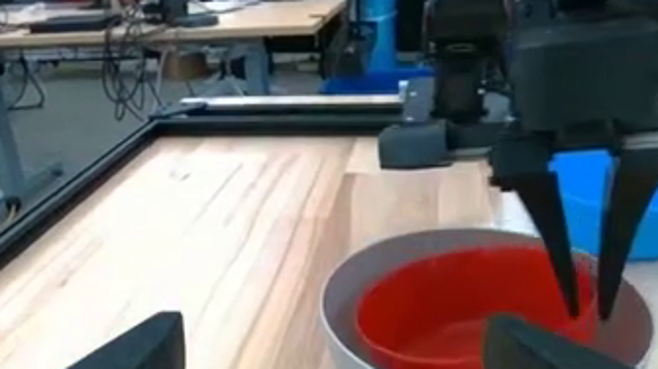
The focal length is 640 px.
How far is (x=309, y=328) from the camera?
0.401m

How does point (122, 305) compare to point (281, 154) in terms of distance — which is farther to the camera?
point (281, 154)

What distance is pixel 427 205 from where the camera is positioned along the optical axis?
58.9cm

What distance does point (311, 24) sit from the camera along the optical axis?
243.4 cm

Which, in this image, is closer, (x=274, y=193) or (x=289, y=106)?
(x=274, y=193)

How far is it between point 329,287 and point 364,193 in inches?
11.16

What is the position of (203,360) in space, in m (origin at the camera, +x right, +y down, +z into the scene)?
(-0.075, 0.105, 0.370)

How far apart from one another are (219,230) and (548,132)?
0.333m

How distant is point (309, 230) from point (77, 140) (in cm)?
321.0

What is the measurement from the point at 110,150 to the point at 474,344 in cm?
49.3

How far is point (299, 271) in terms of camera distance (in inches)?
18.74

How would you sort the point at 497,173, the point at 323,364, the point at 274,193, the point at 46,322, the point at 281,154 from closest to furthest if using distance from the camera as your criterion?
the point at 497,173, the point at 323,364, the point at 46,322, the point at 274,193, the point at 281,154

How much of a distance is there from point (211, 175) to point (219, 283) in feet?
0.768

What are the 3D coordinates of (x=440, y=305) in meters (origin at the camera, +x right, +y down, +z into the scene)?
(0.066, 0.073, 0.383)

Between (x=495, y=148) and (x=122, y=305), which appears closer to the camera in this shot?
(x=495, y=148)

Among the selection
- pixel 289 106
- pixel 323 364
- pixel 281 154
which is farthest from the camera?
pixel 289 106

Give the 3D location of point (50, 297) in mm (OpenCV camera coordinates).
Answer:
(-204, 82, 444)

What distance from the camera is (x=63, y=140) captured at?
3443 millimetres

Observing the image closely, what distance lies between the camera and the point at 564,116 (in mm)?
248

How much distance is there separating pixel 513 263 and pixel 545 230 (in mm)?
84

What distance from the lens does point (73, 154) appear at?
3.234m

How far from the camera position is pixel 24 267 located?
1.611 ft

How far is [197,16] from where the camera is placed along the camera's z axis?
2.669 m
